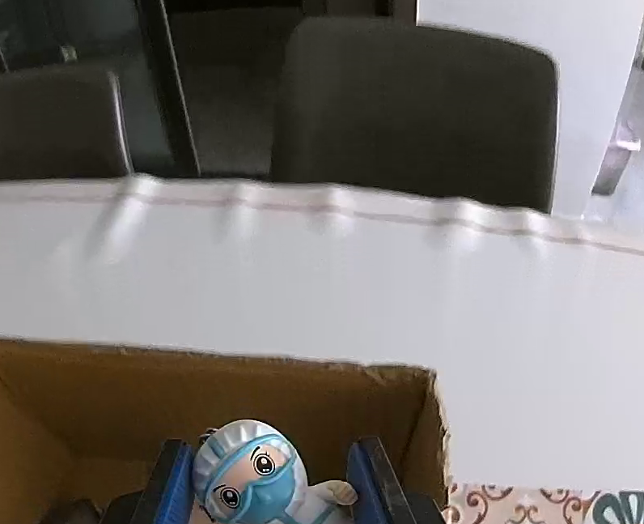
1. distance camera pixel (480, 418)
Roughly 34.5 cm.
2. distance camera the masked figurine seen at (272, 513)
Roughly 9.7 cm.
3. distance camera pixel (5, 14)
Roughly 131.4 cm.
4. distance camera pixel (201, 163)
Roughly 182.9 cm.
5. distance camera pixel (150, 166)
Roughly 178.1 cm.
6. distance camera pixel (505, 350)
Roughly 38.6 cm.
